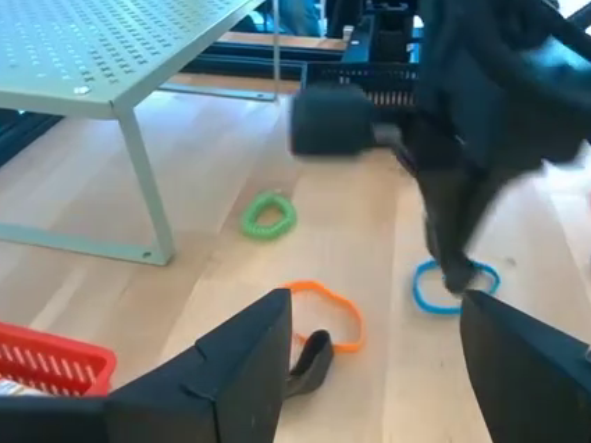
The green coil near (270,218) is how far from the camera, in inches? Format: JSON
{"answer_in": 15.2}
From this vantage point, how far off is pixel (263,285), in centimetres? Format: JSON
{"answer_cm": 32.7}
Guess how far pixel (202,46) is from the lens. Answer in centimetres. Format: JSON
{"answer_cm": 34.3}
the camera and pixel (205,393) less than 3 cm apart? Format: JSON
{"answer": false}
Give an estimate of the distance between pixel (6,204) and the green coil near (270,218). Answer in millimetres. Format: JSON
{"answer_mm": 232}
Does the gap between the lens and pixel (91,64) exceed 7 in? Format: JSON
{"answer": true}
